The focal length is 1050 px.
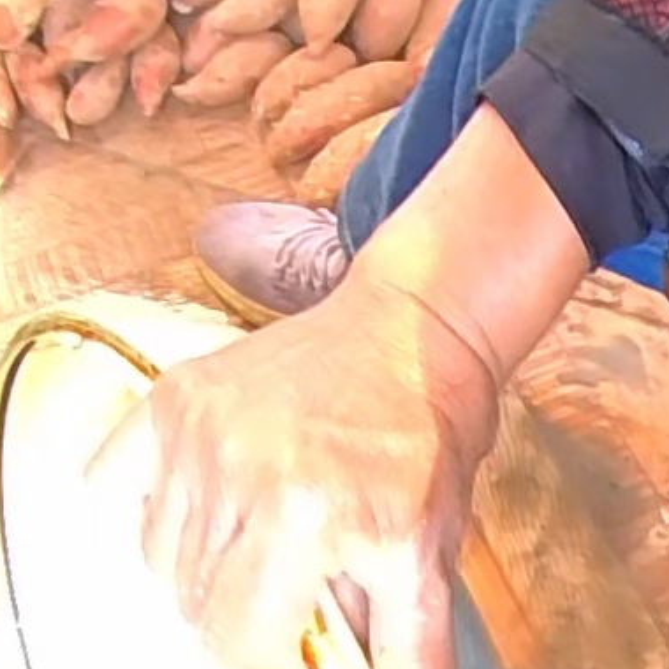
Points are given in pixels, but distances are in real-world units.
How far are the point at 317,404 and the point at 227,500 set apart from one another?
3.3 centimetres

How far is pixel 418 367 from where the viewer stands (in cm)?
28.1

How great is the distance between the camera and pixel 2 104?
0.859 metres

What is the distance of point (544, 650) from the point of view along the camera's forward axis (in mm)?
679

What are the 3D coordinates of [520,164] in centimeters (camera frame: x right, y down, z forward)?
(5.2, -4.7, 29.0)

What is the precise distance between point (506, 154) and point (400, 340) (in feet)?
0.200

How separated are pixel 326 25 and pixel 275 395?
64.7 cm

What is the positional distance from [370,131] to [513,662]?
40.1cm

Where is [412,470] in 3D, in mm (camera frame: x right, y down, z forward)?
(20, 34, 266)

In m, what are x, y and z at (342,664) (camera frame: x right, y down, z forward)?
(0.002, 0.087, 0.279)

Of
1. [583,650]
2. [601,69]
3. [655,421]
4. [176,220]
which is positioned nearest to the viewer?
[601,69]

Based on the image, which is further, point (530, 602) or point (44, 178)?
point (44, 178)

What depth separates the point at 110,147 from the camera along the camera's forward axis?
88.9cm

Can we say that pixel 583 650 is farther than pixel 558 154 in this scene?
Yes

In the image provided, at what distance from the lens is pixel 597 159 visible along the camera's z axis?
0.286 metres

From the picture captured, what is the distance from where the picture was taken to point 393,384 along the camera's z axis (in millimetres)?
276

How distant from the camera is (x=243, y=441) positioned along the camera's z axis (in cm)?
26.1

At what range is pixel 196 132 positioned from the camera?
895 mm

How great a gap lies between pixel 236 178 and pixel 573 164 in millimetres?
610

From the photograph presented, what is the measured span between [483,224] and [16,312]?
58.6 cm

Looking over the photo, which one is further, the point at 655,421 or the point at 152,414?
the point at 655,421

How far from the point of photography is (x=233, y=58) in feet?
2.902

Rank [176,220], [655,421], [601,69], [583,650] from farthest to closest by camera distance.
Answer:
1. [176,220]
2. [655,421]
3. [583,650]
4. [601,69]
